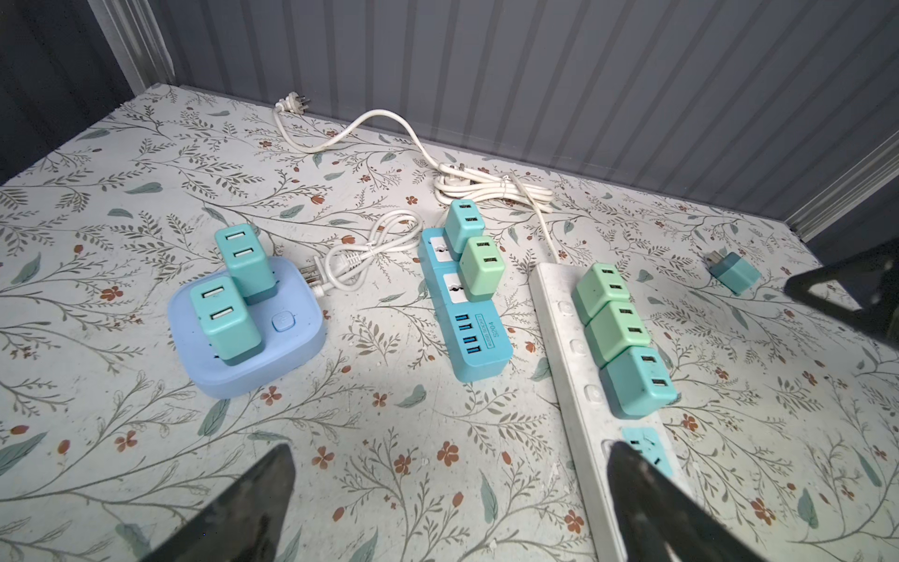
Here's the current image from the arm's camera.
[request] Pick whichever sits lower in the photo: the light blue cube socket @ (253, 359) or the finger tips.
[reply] The finger tips are lower in the photo.
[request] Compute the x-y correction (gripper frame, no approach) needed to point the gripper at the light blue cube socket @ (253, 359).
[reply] In the tool frame, pointing the fingers straight at the light blue cube socket @ (253, 359) calls for a shift of 14.2 cm left and 6.4 cm down.
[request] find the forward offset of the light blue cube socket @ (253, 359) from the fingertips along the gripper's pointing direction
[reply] 12.3 cm or so.
